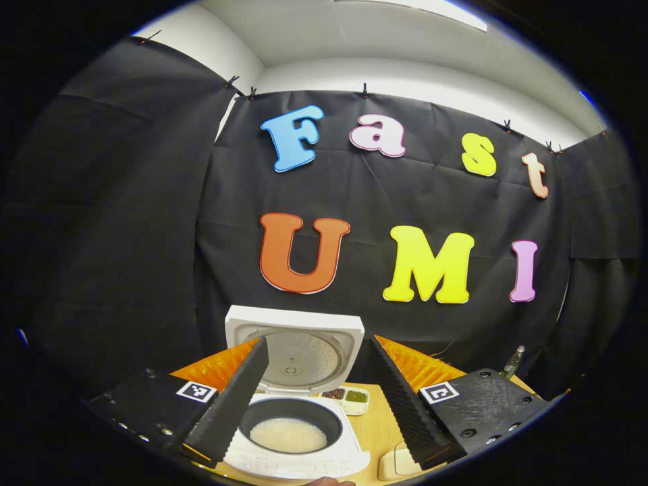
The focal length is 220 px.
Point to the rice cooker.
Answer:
(293, 433)

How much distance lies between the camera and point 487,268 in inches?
26.53

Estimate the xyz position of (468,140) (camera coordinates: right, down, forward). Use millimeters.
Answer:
(685, -563, 741)

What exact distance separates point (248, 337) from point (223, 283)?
552mm

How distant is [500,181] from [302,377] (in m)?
1.119

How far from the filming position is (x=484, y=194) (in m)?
0.713

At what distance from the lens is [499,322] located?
0.618 m

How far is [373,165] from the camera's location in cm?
78.6

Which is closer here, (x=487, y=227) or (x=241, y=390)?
(x=241, y=390)

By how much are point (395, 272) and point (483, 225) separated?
44.9 cm

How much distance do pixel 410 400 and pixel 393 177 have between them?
83.3 cm

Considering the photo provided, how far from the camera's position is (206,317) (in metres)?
0.762

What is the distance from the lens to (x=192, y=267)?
73.7 centimetres

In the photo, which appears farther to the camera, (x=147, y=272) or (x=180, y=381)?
(x=147, y=272)

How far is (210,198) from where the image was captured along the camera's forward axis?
0.827m

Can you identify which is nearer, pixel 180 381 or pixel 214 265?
pixel 180 381

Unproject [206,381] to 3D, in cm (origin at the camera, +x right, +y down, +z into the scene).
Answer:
(-5.8, 7.6, 7.3)

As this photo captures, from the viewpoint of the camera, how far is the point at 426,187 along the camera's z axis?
75.6 centimetres
